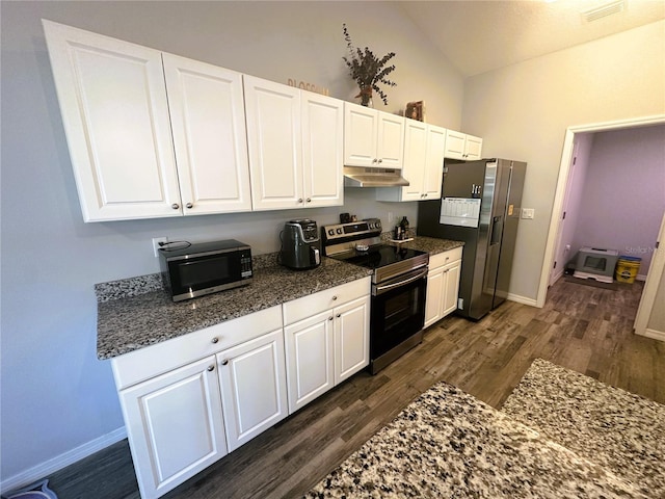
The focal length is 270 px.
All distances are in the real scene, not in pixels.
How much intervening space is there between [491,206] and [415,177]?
0.88 m

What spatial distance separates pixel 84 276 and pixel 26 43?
1154 millimetres

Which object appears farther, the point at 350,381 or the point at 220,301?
the point at 350,381

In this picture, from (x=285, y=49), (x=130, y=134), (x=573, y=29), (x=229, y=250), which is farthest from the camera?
(x=573, y=29)

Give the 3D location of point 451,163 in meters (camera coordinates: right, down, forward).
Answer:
(1.41, -1.02, 3.23)

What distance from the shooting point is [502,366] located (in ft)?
8.08

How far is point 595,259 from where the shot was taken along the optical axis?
458cm

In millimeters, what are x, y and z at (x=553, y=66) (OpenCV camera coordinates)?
(2504, -2080, 3080)

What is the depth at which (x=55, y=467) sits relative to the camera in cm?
159

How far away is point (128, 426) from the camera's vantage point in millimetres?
1219

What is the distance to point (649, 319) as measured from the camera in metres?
2.86

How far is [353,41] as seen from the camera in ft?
8.14

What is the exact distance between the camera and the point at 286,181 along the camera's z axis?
6.14 ft

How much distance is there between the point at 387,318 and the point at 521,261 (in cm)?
246

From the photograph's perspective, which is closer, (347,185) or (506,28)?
(347,185)

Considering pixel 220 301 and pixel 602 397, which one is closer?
pixel 220 301

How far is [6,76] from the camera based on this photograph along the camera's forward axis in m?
1.26

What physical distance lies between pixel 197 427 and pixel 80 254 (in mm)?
1148

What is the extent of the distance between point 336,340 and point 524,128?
3496mm

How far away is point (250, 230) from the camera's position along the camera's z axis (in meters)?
2.10

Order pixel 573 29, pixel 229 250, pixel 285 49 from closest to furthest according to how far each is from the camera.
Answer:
1. pixel 229 250
2. pixel 285 49
3. pixel 573 29

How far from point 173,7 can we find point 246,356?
6.82ft

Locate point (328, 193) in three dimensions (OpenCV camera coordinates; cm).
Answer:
(-3, -43, 212)
